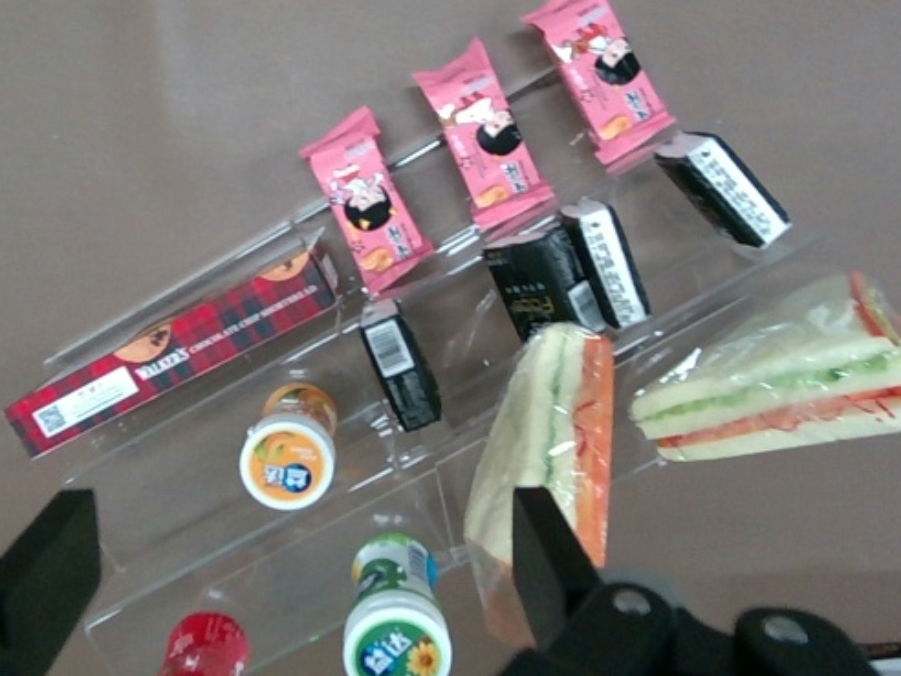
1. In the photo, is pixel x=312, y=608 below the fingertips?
Yes
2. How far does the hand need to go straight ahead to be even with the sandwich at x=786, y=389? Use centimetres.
19.1cm
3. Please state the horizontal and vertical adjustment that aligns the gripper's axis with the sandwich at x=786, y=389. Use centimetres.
Right 22.3cm, down 4.0cm
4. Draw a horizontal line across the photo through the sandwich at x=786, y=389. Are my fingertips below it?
Yes
